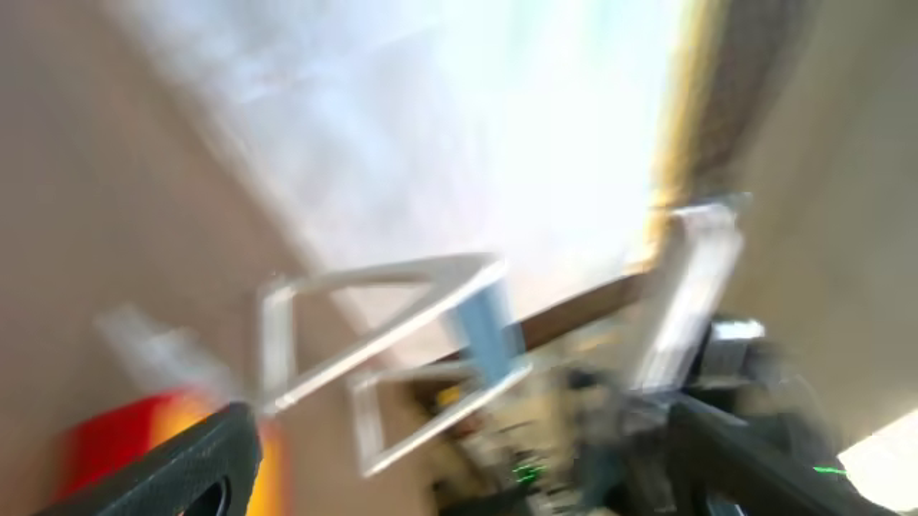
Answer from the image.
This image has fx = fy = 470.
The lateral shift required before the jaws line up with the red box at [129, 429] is 191 millimeters to the left.
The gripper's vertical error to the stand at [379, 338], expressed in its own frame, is 221 millimeters down.
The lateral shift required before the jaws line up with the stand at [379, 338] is 96 millimeters to the left.
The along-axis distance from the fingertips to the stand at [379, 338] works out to 326 millimeters.
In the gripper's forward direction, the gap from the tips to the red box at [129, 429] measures 110 millimeters.
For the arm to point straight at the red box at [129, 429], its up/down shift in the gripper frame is 130 millimeters down.
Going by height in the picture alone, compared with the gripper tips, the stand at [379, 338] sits higher.
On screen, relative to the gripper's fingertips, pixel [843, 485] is lower.
